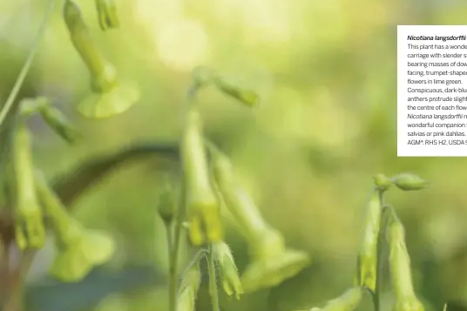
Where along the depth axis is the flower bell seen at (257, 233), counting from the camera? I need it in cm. about 26.3 cm
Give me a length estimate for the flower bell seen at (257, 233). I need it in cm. about 3.1 cm
